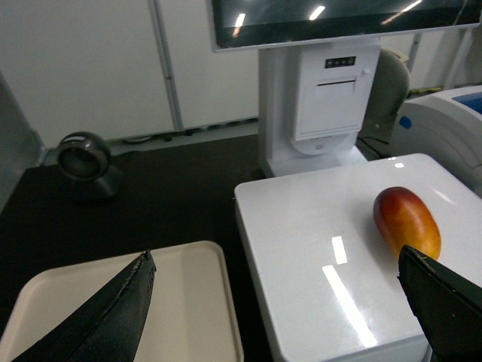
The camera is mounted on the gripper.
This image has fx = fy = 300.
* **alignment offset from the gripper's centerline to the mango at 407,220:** right by 17.7 centimeters / down by 14.2 centimeters
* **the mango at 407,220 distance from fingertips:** 30.7 centimeters
